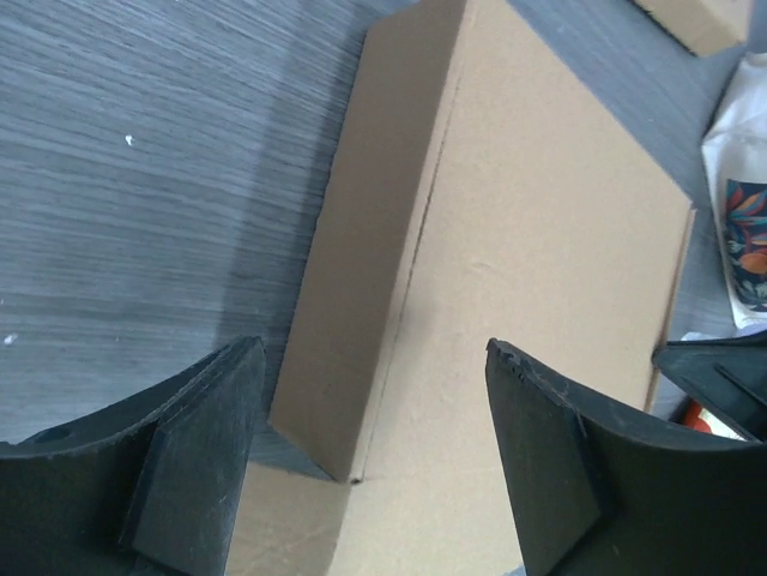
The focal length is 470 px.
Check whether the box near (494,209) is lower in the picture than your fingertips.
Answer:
No.
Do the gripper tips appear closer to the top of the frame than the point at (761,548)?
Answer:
Yes.
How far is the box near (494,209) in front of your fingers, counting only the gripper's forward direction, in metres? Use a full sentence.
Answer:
Only counting the approach direction, the box near (494,209) is forward of the fingertip plane by 0.065 m.
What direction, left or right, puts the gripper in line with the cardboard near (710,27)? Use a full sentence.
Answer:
The side of the gripper that the cardboard near (710,27) is on is the right.
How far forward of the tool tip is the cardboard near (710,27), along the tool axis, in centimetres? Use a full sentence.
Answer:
The approach-axis offset between the TCP and the cardboard near (710,27) is 33.3 cm.
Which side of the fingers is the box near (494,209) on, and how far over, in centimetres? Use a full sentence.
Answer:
The left-right offset of the box near (494,209) with respect to the end effector is 4.8 cm to the right.
